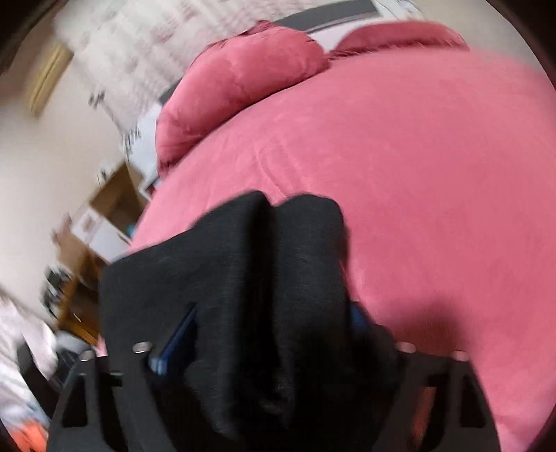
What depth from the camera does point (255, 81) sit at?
60.9 centimetres

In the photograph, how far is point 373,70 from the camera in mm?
365

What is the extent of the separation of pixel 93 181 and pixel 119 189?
1.215ft

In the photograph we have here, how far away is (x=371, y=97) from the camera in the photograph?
272 mm

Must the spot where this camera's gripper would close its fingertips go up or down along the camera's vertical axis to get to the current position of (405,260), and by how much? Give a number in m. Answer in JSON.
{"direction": "up", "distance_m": 0.024}

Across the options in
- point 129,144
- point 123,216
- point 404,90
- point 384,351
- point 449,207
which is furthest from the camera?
point 123,216

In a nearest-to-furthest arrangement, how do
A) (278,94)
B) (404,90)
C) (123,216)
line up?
(404,90) → (278,94) → (123,216)

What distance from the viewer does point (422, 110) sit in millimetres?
187

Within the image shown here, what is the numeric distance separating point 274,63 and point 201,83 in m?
0.283

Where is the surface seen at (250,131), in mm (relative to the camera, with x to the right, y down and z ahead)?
(-52, -261, 459)

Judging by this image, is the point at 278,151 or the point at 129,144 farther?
the point at 129,144

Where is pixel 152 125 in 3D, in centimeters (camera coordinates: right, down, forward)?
(-91.5, -88.0, 126.4)

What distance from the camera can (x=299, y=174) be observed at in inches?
9.22

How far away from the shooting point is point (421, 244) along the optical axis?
0.115 metres

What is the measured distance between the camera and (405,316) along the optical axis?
9.8cm

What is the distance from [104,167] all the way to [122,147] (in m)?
0.361

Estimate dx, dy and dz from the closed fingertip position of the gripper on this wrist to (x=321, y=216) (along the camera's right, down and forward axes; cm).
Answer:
(3.7, -5.6, 3.3)

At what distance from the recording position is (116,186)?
1.498m

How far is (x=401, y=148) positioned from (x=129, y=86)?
1847 mm

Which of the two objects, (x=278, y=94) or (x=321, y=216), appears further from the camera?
(x=278, y=94)

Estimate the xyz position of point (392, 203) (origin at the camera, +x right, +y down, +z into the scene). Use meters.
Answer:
(0.093, -0.029, 0.146)

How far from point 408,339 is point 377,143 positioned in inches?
7.76

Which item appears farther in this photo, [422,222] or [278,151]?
[278,151]

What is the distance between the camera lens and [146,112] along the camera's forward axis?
1190 millimetres

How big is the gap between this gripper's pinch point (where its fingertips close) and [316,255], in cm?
4.0

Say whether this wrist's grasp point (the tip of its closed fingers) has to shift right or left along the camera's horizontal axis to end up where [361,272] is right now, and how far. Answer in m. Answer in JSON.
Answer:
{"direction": "right", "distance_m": 0.056}
